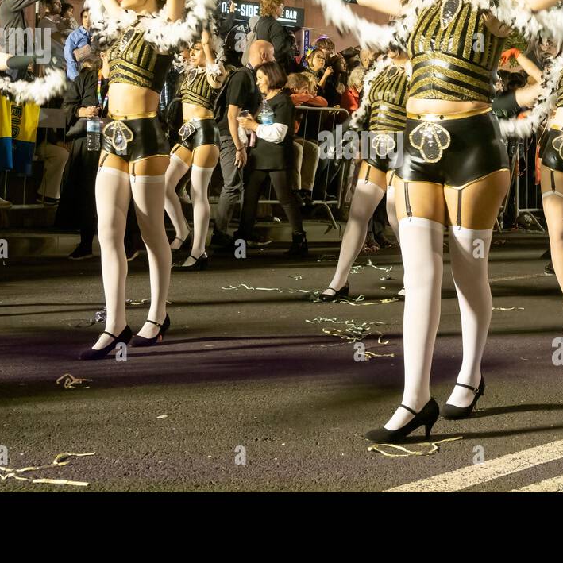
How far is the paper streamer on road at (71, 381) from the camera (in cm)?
563.7
